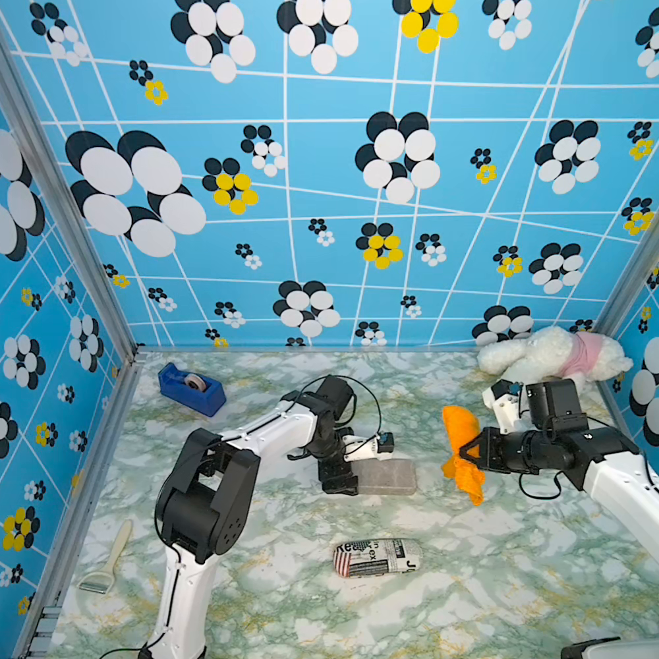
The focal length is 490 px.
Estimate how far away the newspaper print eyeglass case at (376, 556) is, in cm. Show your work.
Physical span ≈ 15.5 cm
Endpoints: (333, 560), (420, 551)
Span in the image = sqrt((420 - 333)^2 + (560 - 551)^2) = 87 px
Depth = focal length * physical span / span in the image = 490 * 15.5 / 87 = 87.3 cm
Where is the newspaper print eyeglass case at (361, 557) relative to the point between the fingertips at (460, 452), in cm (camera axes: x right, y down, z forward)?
-17.2, 18.8, 1.8
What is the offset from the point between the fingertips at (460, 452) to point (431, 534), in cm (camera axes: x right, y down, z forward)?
-3.3, 16.7, 8.2
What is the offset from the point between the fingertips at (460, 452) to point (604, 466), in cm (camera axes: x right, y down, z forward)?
9.0, -1.8, -28.3
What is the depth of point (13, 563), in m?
0.843
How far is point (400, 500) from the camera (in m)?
0.968
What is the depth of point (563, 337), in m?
1.094
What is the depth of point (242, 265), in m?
1.089
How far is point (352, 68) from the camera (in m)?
0.797
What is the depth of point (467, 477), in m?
0.822
